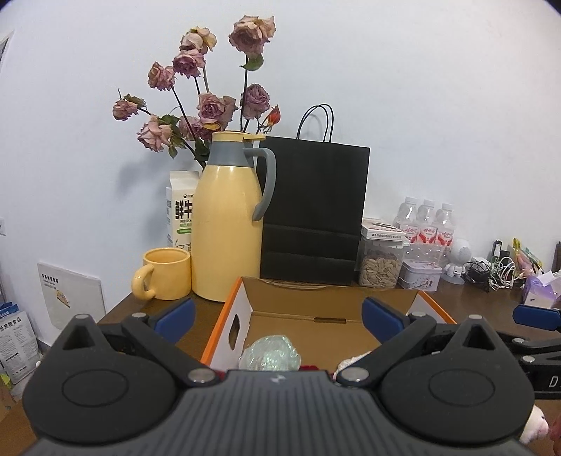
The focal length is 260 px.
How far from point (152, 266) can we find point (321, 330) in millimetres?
313

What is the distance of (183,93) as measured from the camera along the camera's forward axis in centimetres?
63.1

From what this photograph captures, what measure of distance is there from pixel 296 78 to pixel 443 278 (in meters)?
0.72

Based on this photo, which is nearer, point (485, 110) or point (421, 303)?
point (421, 303)

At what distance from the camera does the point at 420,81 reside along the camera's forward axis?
590 millimetres

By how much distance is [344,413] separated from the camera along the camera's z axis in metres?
0.04

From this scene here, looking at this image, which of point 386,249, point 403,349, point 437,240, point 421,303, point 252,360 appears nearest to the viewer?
point 403,349

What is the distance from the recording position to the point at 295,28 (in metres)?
0.57

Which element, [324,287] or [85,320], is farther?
[324,287]

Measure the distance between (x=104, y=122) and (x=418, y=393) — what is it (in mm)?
940

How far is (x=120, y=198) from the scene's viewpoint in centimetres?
70.6

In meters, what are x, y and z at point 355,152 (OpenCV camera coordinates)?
(0.168, -0.180, 0.540)

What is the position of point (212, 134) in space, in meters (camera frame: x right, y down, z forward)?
(-0.129, -0.192, 0.471)

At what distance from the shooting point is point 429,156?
2.103 feet

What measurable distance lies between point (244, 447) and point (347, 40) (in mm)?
822

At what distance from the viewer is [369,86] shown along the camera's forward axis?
607 mm

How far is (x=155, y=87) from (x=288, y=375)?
0.60 m

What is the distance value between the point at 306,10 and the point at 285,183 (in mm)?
546

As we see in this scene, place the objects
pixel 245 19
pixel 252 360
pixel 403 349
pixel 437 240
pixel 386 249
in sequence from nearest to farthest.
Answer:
1. pixel 403 349
2. pixel 252 360
3. pixel 245 19
4. pixel 386 249
5. pixel 437 240

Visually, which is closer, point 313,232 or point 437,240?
point 313,232

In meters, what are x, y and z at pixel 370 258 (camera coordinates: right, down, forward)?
(0.213, 0.056, 0.585)

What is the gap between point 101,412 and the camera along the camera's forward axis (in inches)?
1.45

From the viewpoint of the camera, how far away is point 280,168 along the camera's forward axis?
57.2cm
